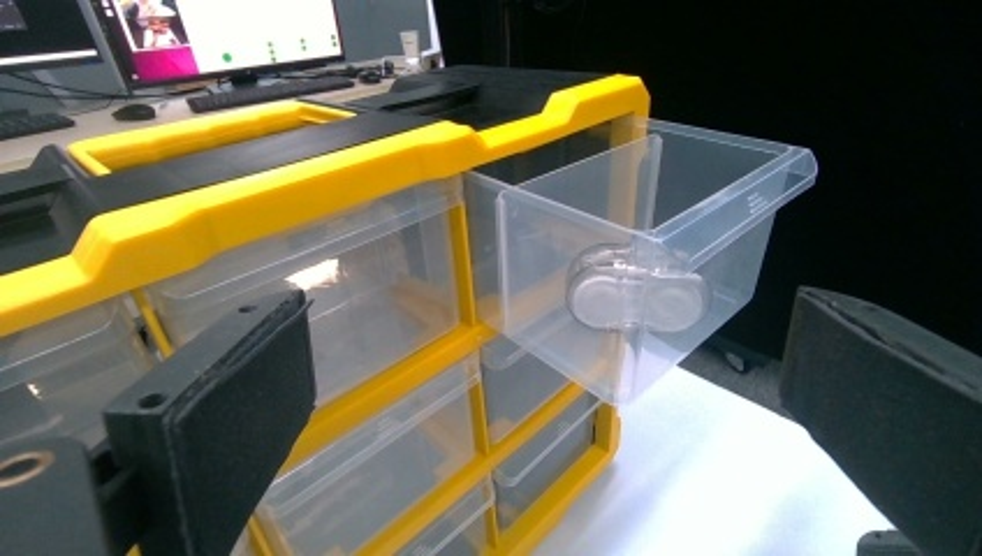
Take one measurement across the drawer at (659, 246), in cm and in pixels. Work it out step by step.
Real size ≈ 13.5 cm
Edge pixels: (483, 307), (781, 205)
Apparent size = √((781 − 483)² + (307 − 205)²) = 315 px
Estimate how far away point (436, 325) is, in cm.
24.0
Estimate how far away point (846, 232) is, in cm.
104.3
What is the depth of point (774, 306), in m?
1.24
